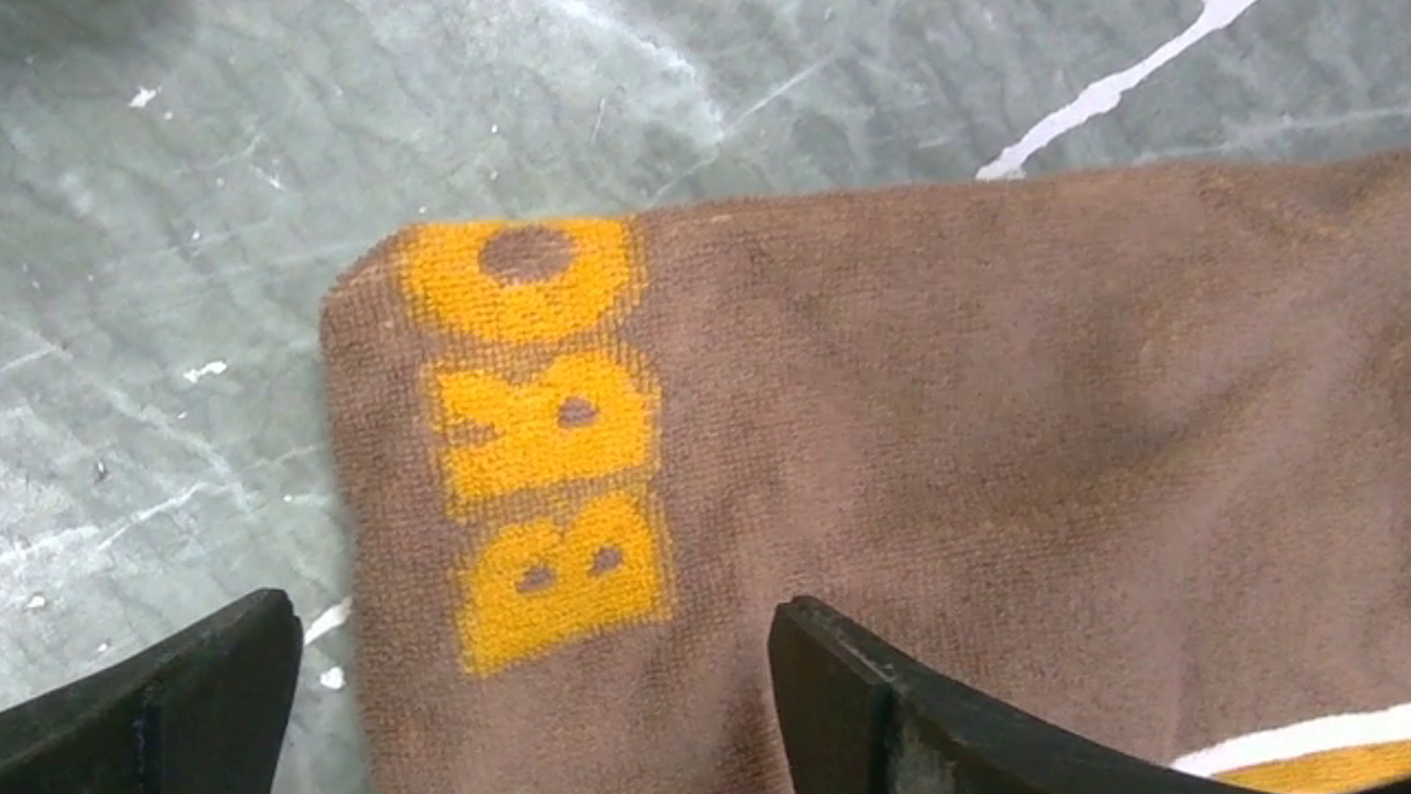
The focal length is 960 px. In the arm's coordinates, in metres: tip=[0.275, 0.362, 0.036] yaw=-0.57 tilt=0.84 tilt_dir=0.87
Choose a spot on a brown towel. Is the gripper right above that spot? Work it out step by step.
Brown towel: at (1060, 414)
Going straight down, the gripper lands at: (527, 609)
Gap right in the image ≈ 0.095 m
Gap up in the image ≈ 0.033 m
Image right, in the arm's axes = (cos(yaw), sin(yaw)) = (cos(-0.57), sin(-0.57)) = (0.842, -0.540)
Image up, in the arm's axes = (-sin(yaw), cos(yaw)) = (0.540, 0.842)
Move = gap right * image right + gap up * image up = 0.095 * (0.842, -0.540) + 0.033 * (0.540, 0.842) = (0.098, -0.024) m
Goal = tip + move = (0.275, 0.362) + (0.098, -0.024) = (0.373, 0.338) m
Distance to move = sqrt(0.098^2 + (-0.024)^2) = 0.101 m
Lined up (within 0.02 m)? 0.101 >= 0.02, so no
